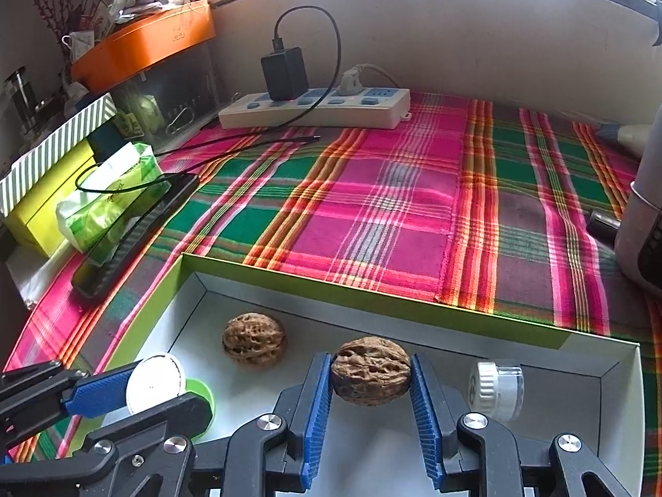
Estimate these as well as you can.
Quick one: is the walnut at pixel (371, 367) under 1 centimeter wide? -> nope
